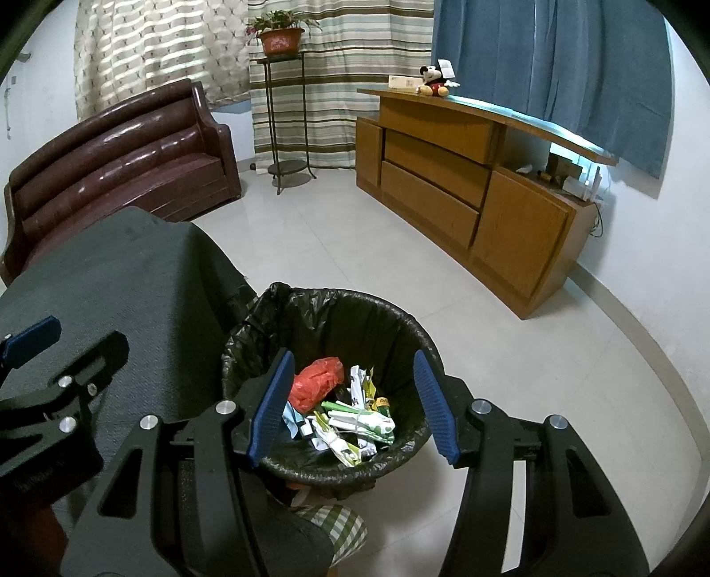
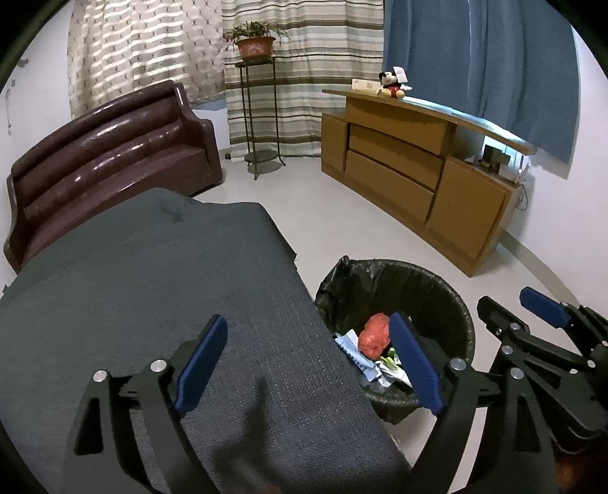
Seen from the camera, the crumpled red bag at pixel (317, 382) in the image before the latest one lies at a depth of 30 centimeters.
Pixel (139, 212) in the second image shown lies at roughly 35 centimeters from the camera.
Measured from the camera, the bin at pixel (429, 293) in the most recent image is 34 centimeters away.
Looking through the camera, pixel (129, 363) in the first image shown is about 15 centimeters away.
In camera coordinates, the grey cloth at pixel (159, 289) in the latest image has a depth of 20 centimeters.
